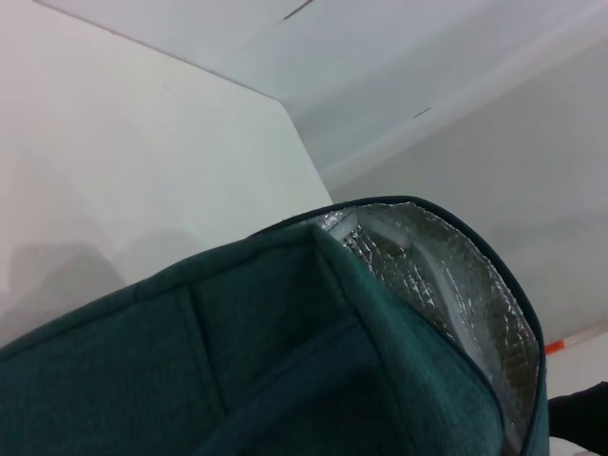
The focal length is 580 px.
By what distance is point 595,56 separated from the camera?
1.298m

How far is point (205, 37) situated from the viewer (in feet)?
1.874

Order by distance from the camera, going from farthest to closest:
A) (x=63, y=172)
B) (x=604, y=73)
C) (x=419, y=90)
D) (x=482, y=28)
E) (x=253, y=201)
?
1. (x=604, y=73)
2. (x=419, y=90)
3. (x=482, y=28)
4. (x=253, y=201)
5. (x=63, y=172)

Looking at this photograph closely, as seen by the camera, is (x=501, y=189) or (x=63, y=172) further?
(x=501, y=189)

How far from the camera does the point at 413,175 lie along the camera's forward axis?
4.751 ft

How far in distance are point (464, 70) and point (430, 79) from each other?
0.083 m

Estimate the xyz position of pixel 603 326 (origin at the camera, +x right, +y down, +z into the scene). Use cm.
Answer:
(76.2, 23.9, 145.8)

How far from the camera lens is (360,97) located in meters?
0.954

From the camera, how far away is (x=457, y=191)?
1428 mm

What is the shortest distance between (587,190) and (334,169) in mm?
592

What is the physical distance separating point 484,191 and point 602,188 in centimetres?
25.9

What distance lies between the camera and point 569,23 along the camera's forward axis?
105.1cm

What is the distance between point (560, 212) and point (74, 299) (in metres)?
1.307

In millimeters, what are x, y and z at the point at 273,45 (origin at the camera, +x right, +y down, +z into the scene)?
(-28, -207, 648)

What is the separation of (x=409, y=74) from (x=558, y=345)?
0.920 metres

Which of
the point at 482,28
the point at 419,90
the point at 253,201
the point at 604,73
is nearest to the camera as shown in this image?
the point at 253,201

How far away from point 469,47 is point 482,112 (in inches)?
17.92

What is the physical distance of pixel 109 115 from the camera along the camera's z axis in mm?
439

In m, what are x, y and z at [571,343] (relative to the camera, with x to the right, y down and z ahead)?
(0.700, 0.289, 1.499)

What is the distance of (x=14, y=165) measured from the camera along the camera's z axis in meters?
0.332

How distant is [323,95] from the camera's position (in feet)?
2.872

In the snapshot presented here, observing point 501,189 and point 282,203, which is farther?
point 501,189

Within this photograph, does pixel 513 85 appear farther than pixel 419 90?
Yes
